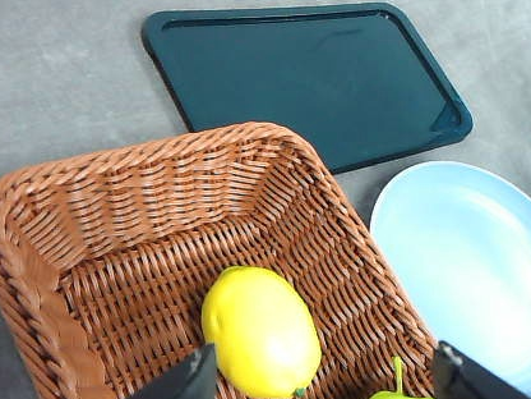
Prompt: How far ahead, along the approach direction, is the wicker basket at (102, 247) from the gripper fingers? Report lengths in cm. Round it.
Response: 20 cm

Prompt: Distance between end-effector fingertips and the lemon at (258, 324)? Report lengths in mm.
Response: 166 mm

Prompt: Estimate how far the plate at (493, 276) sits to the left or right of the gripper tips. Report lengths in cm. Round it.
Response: 14 cm right

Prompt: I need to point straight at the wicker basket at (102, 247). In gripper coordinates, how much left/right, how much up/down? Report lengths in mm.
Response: 128 mm left / 46 mm down

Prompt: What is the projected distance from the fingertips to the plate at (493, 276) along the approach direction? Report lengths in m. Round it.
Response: 0.32 m

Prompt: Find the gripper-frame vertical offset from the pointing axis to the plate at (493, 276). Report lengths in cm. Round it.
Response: 12 cm down

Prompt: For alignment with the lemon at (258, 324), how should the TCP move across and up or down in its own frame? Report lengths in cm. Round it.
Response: 3 cm left / 7 cm down

